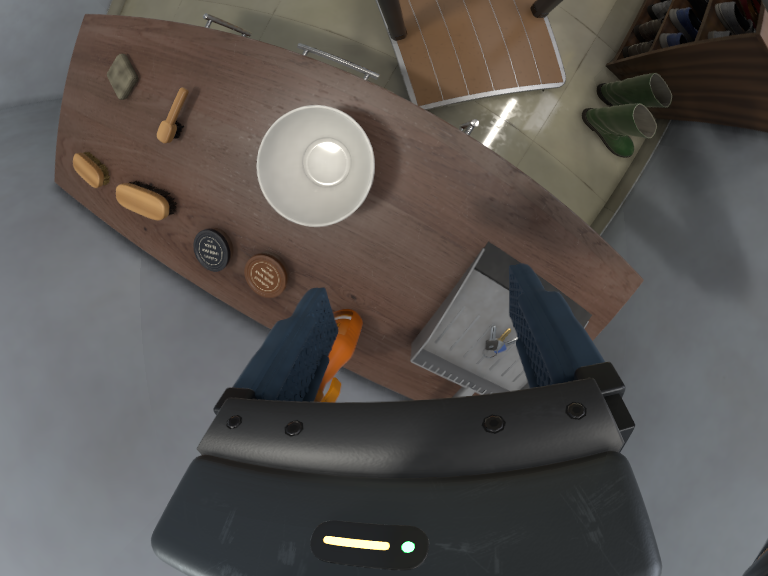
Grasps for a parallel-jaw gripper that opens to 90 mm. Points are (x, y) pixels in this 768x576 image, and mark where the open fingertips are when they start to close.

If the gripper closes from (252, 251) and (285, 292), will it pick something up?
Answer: Yes

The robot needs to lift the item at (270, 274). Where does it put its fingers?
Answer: [[251, 251], [288, 291]]

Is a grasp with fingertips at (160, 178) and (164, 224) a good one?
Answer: Yes

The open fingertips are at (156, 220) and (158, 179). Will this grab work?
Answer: Yes

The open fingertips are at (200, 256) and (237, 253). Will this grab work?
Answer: Yes

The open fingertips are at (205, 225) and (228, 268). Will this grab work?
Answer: Yes

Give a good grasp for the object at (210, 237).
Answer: [[204, 224], [229, 268]]

